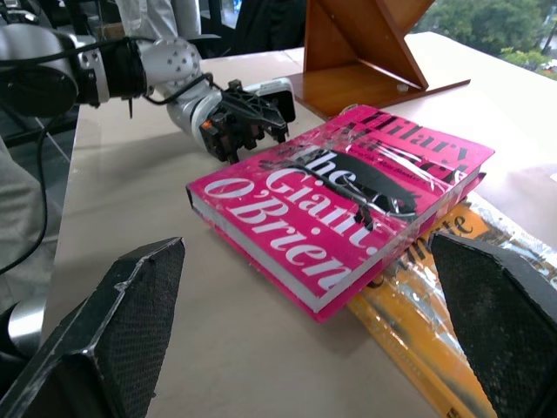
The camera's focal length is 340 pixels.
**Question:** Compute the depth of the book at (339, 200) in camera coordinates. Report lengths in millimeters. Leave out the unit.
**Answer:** 240

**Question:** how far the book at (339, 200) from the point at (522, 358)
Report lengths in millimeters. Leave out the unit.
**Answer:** 180

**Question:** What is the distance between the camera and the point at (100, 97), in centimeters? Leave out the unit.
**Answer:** 33.5

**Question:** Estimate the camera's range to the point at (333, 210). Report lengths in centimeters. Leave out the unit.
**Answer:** 23.3

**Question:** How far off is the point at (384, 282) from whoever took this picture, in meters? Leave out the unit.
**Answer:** 0.236

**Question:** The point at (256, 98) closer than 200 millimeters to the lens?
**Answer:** no

